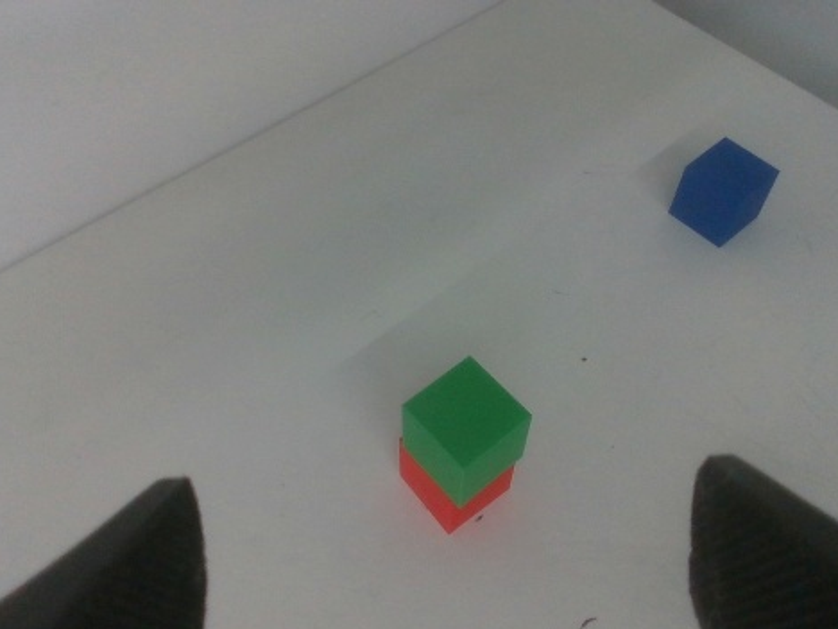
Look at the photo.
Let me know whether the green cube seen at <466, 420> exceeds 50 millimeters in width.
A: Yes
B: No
A

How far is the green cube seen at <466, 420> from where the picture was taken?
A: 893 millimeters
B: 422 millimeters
B

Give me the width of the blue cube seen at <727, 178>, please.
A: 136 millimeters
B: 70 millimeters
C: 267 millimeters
B

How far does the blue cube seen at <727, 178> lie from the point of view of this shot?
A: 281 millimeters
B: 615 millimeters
B

